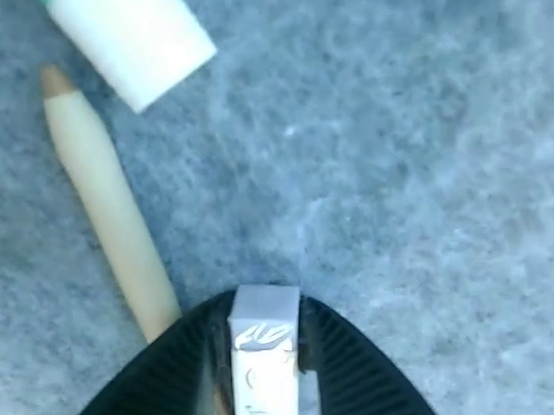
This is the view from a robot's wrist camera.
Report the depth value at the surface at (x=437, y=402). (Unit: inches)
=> Around 5 in.
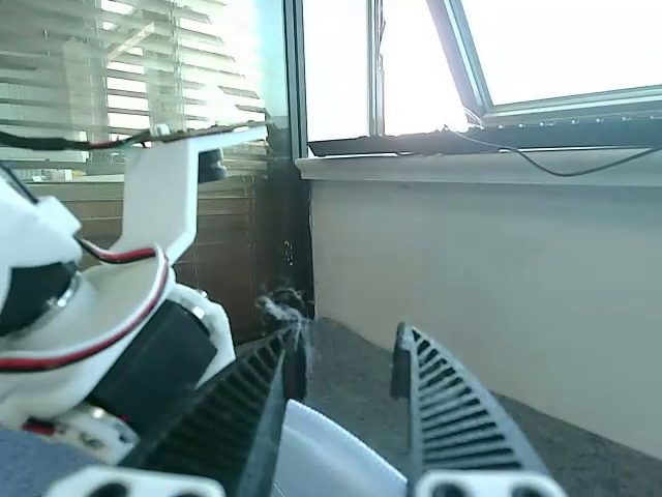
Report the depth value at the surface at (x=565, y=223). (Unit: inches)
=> Around 18 in.
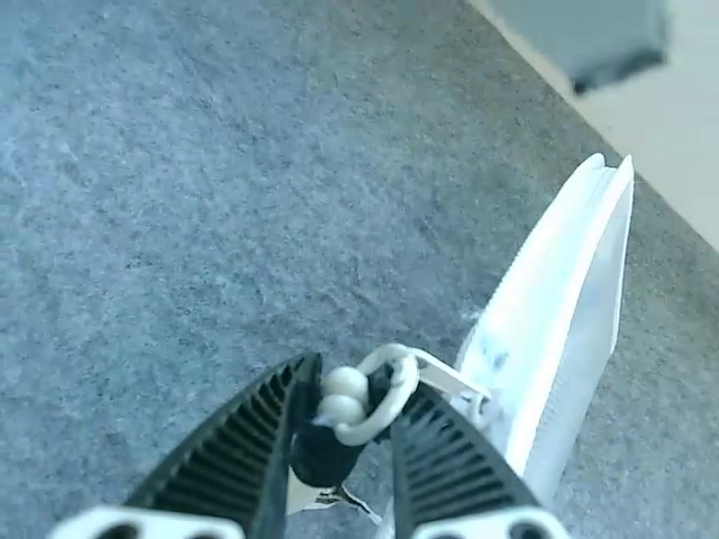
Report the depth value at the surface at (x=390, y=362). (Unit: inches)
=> Around 5 in.
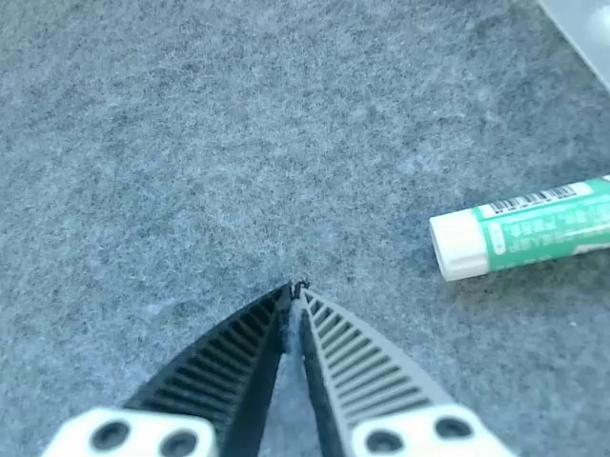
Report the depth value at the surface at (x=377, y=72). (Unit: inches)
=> Around 6 in.
